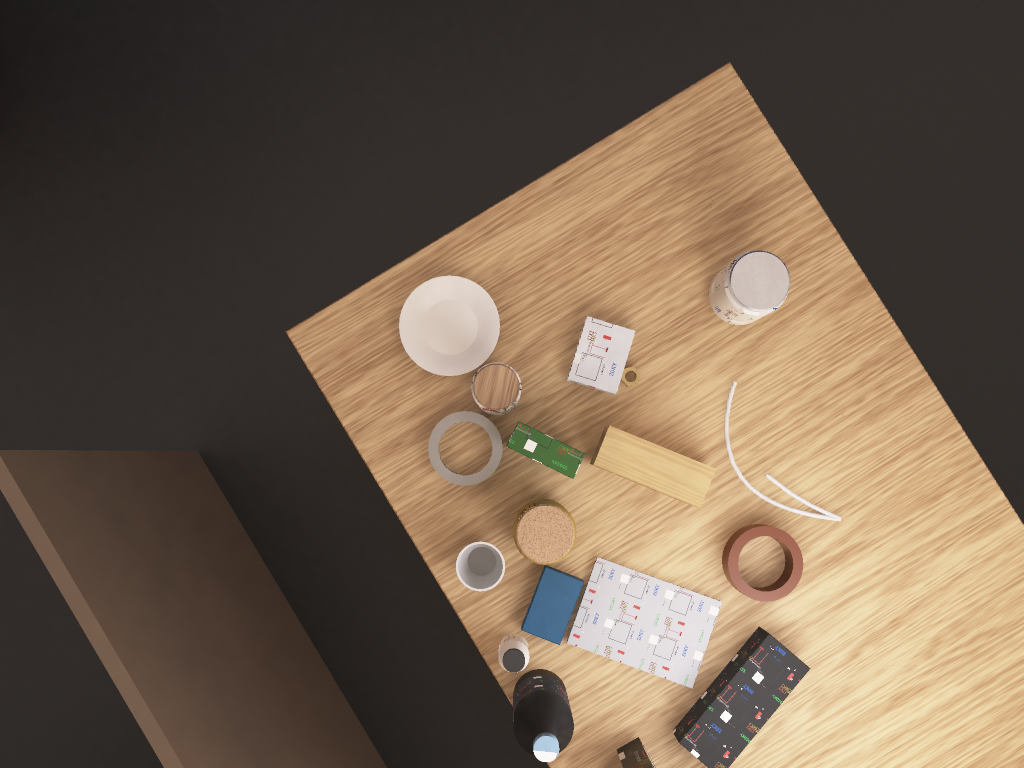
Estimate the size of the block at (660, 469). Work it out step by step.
Actual span ≈ 15.8 cm
Endpoints: (598, 444), (707, 488)
Span in the image = √((707 − 598)² + (488 − 444)²) = 118 px
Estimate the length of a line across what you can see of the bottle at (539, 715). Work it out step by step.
Actual span ≈ 7.2 cm
Endpoints: (513, 715), (571, 715)
Span in the image = 571 − 513 = 58 px
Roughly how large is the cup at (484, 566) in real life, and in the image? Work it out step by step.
Actual span ≈ 6.7 cm
Endpoints: (456, 566), (504, 566)
Span in the image = 504 − 456 = 48 px
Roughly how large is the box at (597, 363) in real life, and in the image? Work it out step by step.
Actual span ≈ 9.5 cm
Endpoints: (591, 387), (610, 323)
Span in the image = √((610 − 591)² + (387 − 323)²) = 67 px
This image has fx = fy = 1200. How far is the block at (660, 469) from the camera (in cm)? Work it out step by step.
Distance = focal length × actual span ÷ span in the image = 1200 × 15.8 ÷ 118 = 160.7 cm
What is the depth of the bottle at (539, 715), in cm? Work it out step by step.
Distance = focal length × actual span ÷ span in the image = 1200 × 7.2 ÷ 58 = 149.0 cm
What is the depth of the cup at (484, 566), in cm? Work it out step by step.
Distance = focal length × actual span ÷ span in the image = 1200 × 6.7 ÷ 48 = 167.5 cm
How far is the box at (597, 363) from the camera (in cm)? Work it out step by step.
Distance = focal length × actual span ÷ span in the image = 1200 × 9.5 ÷ 67 = 170.1 cm
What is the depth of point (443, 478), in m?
1.680
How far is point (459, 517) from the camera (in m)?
1.701
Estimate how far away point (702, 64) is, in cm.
241.2
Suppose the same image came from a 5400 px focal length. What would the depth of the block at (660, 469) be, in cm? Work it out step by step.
Distance = focal length × actual span ÷ span in the image = 5400 × 15.8 ÷ 118 = 723.1 cm
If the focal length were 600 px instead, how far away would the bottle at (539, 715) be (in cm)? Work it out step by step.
Distance = focal length × actual span ÷ span in the image = 600 × 7.2 ÷ 58 = 74.5 cm
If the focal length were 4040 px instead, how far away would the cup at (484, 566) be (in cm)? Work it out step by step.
Distance = focal length × actual span ÷ span in the image = 4040 × 6.7 ÷ 48 = 563.9 cm
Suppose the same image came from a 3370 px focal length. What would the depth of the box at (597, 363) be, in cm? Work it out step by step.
Distance = focal length × actual span ÷ span in the image = 3370 × 9.5 ÷ 67 = 477.8 cm
